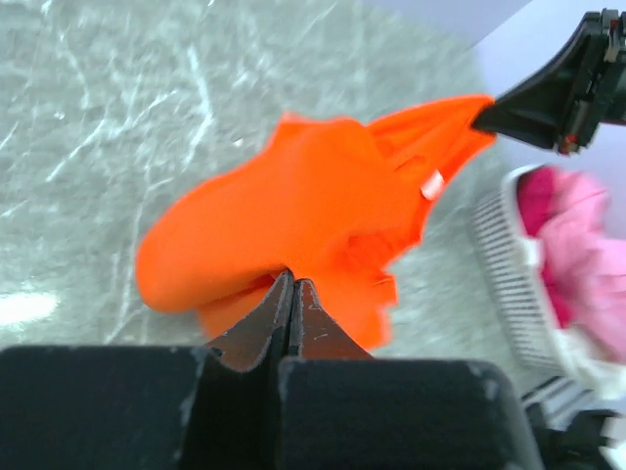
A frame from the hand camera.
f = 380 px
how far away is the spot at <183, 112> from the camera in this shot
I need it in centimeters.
That's 42.2 cm.
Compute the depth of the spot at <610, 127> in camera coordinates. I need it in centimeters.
Maybe 66.4 cm.
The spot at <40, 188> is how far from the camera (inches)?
Around 13.0 in.
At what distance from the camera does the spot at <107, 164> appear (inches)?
Approximately 14.3 in.
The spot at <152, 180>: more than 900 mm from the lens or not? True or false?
False.
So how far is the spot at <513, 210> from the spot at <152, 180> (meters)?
About 0.506 m apart.
